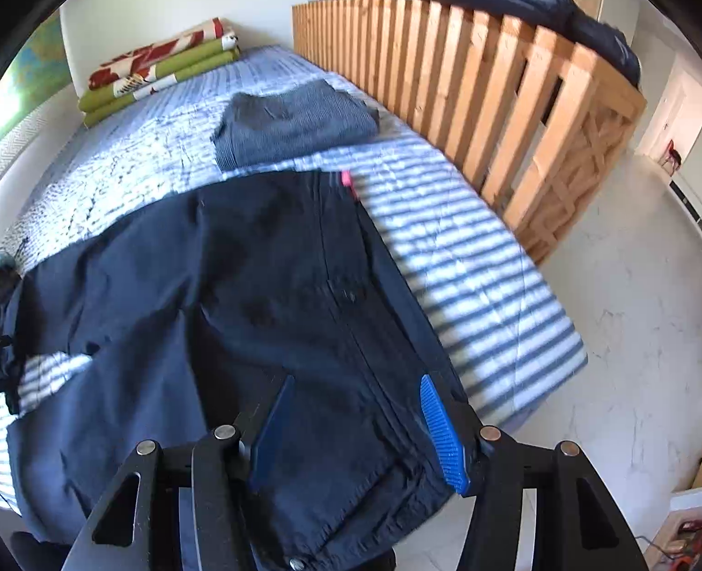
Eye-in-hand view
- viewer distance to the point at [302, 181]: 12.2in
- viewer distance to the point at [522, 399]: 7.5in
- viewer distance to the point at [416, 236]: 11.3in
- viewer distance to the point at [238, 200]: 11.2in
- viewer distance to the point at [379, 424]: 6.9in
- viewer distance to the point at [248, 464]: 2.4in
